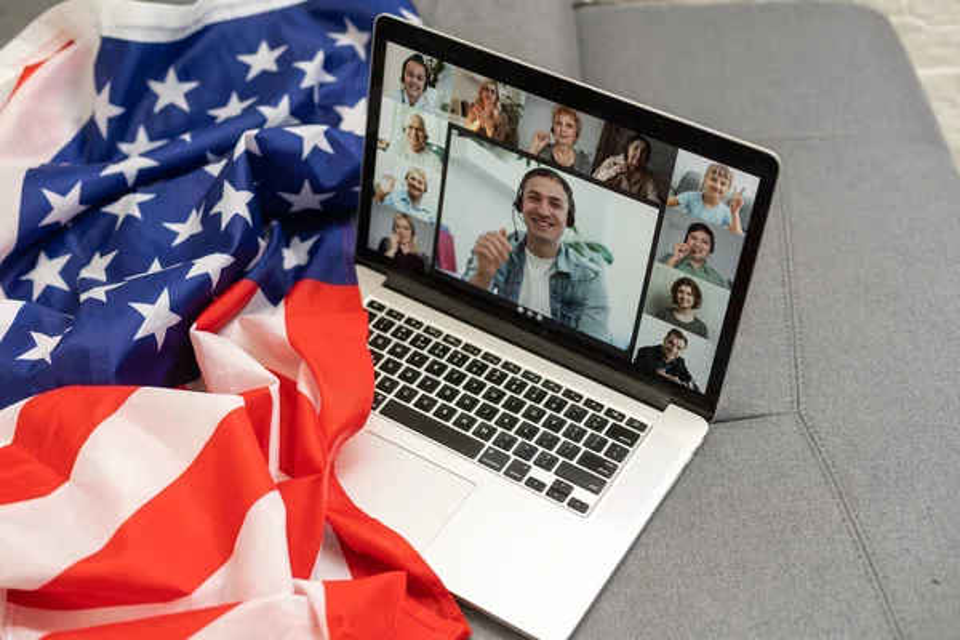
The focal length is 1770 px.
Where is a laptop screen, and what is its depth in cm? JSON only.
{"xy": [556, 215], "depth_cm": 141.3}
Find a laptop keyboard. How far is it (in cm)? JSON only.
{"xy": [498, 412], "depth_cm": 142.1}
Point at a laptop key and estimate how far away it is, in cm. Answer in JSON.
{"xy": [432, 429], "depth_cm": 141.2}
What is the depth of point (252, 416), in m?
1.382
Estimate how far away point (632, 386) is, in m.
1.437
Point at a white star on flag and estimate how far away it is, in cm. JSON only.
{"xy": [156, 319], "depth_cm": 143.6}
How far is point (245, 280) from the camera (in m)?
1.496
